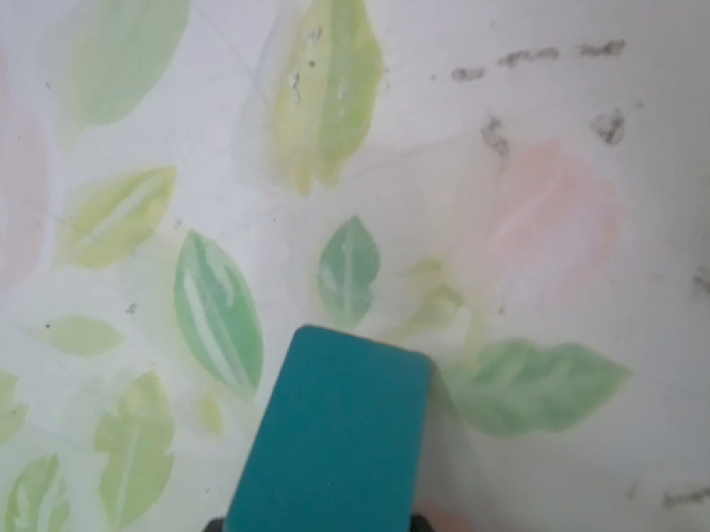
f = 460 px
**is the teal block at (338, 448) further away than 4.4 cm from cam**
yep

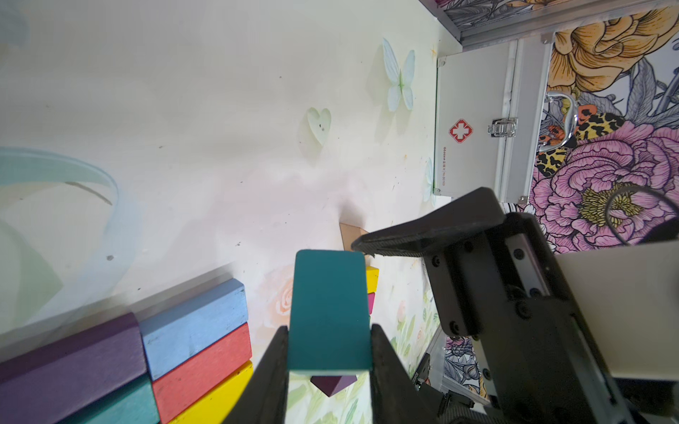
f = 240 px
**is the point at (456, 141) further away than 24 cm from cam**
yep

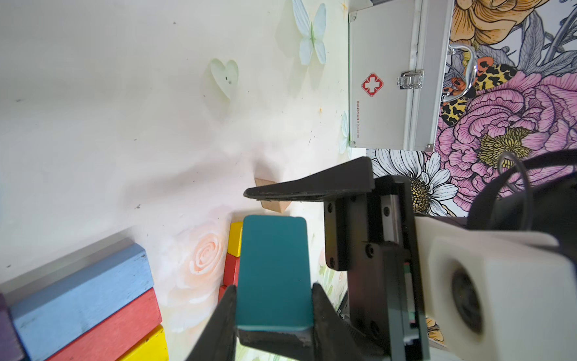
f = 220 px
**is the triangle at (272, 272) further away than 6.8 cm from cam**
yep

